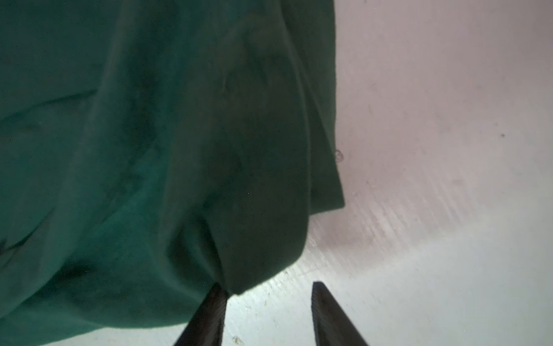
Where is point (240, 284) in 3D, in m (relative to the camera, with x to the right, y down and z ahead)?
(-0.018, 0.052, 0.104)

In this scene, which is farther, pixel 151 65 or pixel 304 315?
pixel 304 315

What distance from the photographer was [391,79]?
0.094m

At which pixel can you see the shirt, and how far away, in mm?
[108,150], 95 mm

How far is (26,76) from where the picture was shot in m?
0.097

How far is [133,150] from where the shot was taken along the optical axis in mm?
98

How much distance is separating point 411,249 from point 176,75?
13.7cm

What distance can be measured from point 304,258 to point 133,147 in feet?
0.336

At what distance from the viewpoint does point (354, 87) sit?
0.317 ft

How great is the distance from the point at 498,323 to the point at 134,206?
0.191 m

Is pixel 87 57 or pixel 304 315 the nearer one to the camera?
pixel 87 57

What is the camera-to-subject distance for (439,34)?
3.52 inches

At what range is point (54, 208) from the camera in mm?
106

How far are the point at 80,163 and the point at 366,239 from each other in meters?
0.146

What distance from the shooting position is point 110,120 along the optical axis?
93 mm

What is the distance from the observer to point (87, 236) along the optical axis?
0.107 meters

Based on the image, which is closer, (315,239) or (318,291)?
(318,291)

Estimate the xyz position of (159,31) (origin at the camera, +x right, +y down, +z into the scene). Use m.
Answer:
(-0.051, -0.057, 0.088)
